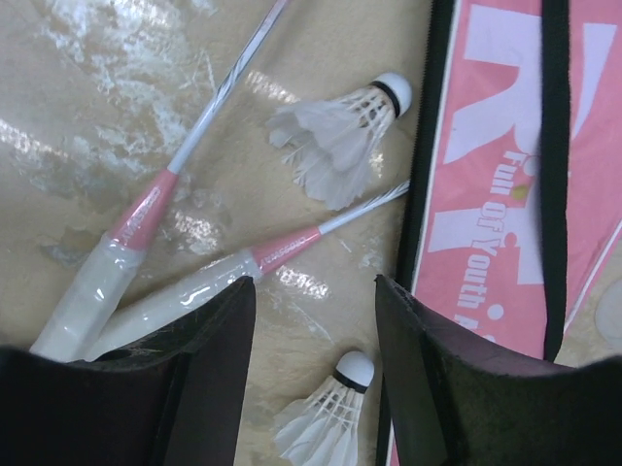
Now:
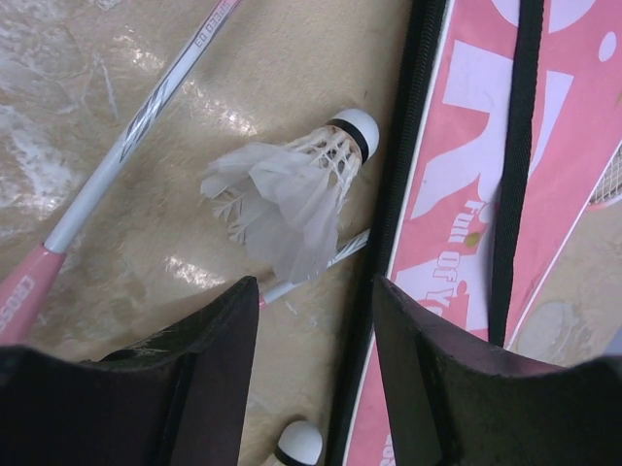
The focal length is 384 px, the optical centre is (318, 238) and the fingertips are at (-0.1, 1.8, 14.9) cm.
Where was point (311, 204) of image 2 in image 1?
[342, 139]
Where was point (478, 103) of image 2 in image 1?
[505, 58]
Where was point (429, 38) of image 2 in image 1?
[444, 4]
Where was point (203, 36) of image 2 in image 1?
[267, 23]
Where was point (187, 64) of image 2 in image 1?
[254, 45]
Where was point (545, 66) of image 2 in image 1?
[581, 19]
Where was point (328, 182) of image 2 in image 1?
[359, 123]
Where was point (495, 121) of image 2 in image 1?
[526, 74]
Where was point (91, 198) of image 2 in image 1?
[193, 139]
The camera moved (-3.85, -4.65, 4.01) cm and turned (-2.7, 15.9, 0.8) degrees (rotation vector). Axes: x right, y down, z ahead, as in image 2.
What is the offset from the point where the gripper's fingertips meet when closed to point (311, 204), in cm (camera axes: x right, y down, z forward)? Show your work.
Match in image 1: (342, 139)
Lens distortion: small
Without the rotation = (342, 139) rotated by (2.7, -15.9, -0.8) degrees = (232, 117)
Parallax in y = 117 − 204 = -87 px
Pixels from centre = 117 − 238 = -121 px
Depth = (focal length × move down − pixels from centre × move ahead) / parallax = (384 × (-4.65) − (-121) × 4.01) / (-87) = (-1785.6 − (-485.21)) / (-87) = -1300.39 / (-87) = 14.9 cm
Right of the camera = (x − centre x) × depth / focal length = (311 − 318) × 14.9 / 384 = -0.3 cm
Down from the camera = (y − centre y) × depth / focal length = (204 − 238) × 14.9 / 384 = -1.3 cm
Offset = (right, down, depth) − fingertips = (-0.3, -1.3, 14.9) − (-0.1, 1.8, 14.9) = (-0.2, -3.1, 0.0) cm
Is that point where the fingertips would close? no
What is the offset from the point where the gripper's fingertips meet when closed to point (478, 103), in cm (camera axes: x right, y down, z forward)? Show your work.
Match in image 1: (505, 58)
Lens distortion: small
Without the rotation = (505, 58) rotated by (2.7, -15.9, -0.8) degrees = (386, 51)
Parallax in x = 386 − 478 = -92 px
Pixels from centre = 386 − 318 = 68 px
Depth = (focal length × move right − pixels from centre × move ahead) / parallax = (384 × (-3.85) − 68 × 4.01) / (-92) = (-1478.4 − 272.68) / (-92) = -1751.08 / (-92) = 19.0 cm
Right of the camera = (x − centre x) × depth / focal length = (478 − 318) × 19.0 / 384 = 7.9 cm
Down from the camera = (y − centre y) × depth / focal length = (103 − 238) × 19.0 / 384 = -6.7 cm
Offset = (right, down, depth) − fingertips = (7.9, -6.7, 19.0) − (-0.1, 1.8, 14.9) = (8.0, -8.5, 4.1) cm
Is that point where the fingertips would close? no
